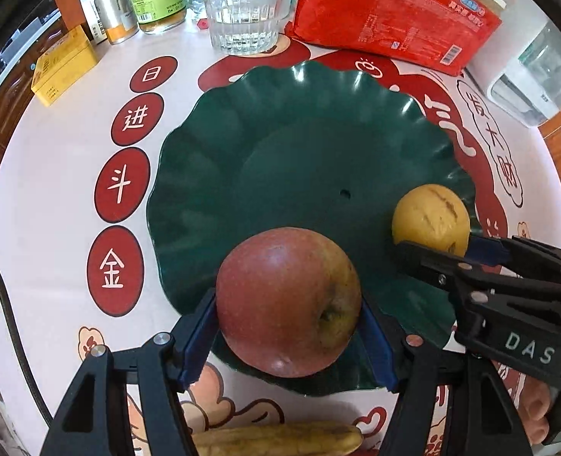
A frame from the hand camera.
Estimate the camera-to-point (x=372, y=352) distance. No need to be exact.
8 cm or so.
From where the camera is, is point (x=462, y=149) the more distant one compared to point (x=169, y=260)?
yes
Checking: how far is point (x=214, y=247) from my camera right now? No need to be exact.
I'd say 13 cm.
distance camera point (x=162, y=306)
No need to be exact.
About 13 cm.
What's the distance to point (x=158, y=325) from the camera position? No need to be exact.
Approximately 13 cm.
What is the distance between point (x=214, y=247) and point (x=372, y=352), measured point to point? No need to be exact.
10 cm
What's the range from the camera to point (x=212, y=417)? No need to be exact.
The camera is 12 cm from point (x=212, y=417).
